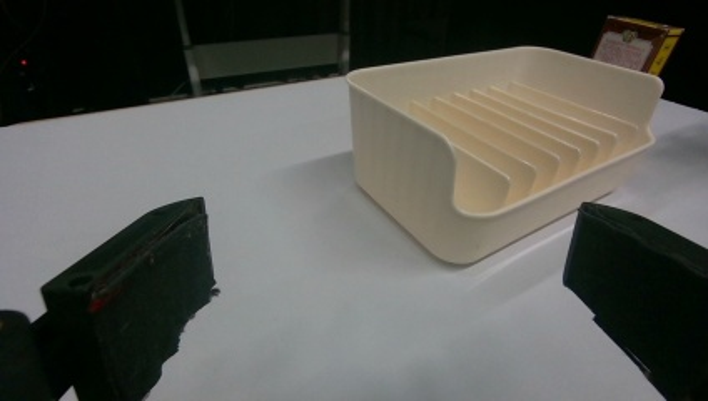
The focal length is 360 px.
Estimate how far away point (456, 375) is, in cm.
18.2
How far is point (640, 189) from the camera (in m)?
0.327
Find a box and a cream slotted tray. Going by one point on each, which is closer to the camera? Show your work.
Box: pixel (635, 45), depth: about 34.2 cm
Cream slotted tray: pixel (503, 134), depth: about 26.8 cm
Comparison: 26.8 < 34.2
Answer: cream slotted tray
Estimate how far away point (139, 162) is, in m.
0.335
